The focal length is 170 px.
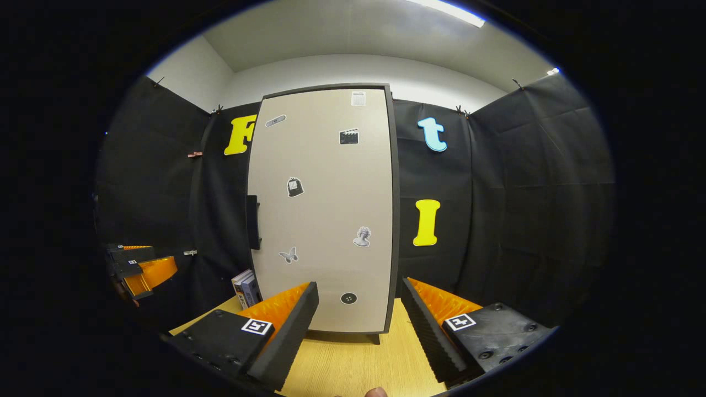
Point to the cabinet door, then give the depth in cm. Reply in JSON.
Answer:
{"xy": [325, 209], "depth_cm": 26.5}

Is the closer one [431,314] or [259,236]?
[431,314]

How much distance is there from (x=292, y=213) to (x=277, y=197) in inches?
1.69

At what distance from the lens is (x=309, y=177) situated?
0.263m

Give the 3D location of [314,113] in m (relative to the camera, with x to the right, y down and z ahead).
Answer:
(-0.074, -0.209, 0.252)

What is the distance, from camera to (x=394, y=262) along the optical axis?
265mm

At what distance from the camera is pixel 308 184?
0.264 m

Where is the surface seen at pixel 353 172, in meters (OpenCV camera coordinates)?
(0.000, -0.071, 0.259)

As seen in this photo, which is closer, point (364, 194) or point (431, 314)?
point (431, 314)

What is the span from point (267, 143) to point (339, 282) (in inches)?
12.72

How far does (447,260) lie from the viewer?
78.1cm

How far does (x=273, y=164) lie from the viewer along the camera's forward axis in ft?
0.866

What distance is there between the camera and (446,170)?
731 millimetres

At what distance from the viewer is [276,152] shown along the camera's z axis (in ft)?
0.858

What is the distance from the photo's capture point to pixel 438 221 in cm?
76.9

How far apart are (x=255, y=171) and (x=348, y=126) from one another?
195 mm

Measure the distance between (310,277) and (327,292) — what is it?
1.86 inches
